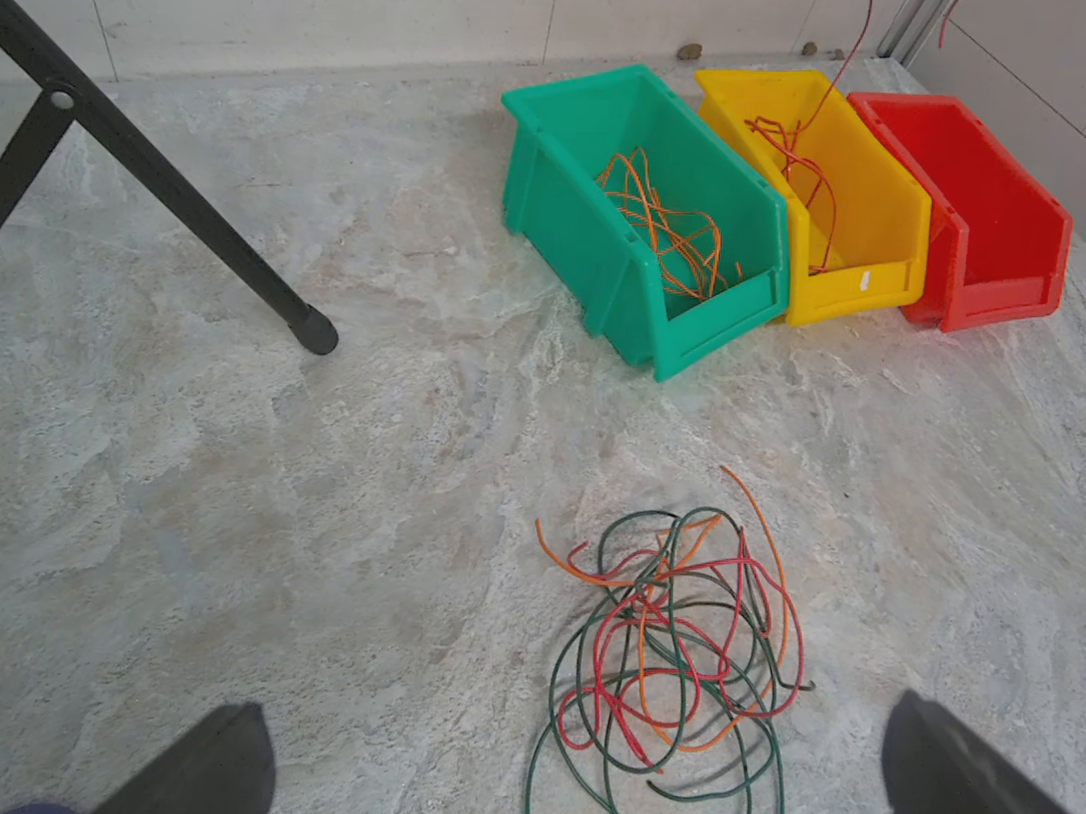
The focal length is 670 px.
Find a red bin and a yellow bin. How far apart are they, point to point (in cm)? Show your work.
Red bin: at (999, 222), depth ≈ 51.9 cm
Yellow bin: at (872, 272), depth ≈ 44.3 cm
Offset across the image ≈ 13.9 cm
Depth offset = 51.9 - 44.3 = 7.6 cm
Total distance = √(offset across the image² + depth offset²) = √(13.9² + 7.6²) = 15.8 cm
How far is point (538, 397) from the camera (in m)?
0.376
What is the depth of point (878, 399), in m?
0.442
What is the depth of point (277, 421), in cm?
33.0
